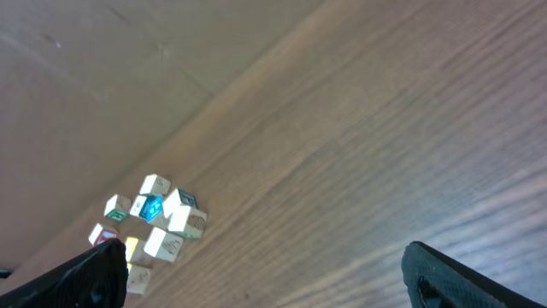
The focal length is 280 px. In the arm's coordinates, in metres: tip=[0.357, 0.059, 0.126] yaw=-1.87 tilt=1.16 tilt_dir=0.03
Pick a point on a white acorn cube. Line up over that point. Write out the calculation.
White acorn cube: pixel (164, 243)
Going straight down, the gripper lands at: (391, 302)
Error right in the image: about -0.244 m
Error up in the image: about 0.076 m
Image right, in the arm's axes = (cos(yaw), sin(yaw)) = (cos(-1.87), sin(-1.87)) = (-0.295, -0.956)
Image up, in the arm's axes = (-sin(yaw), cos(yaw)) = (0.956, -0.295)
Move = error right * image right + error up * image up = -0.244 * (-0.295, -0.956) + 0.076 * (0.956, -0.295) = (0.145, 0.211) m
New position = tip + move = (0.357, 0.059) + (0.145, 0.211) = (0.502, 0.270) m
Length of the move = sqrt(0.145^2 + 0.211^2) = 0.256 m
Already lined up (within 0.02 m)? 0.256 >= 0.02, so no
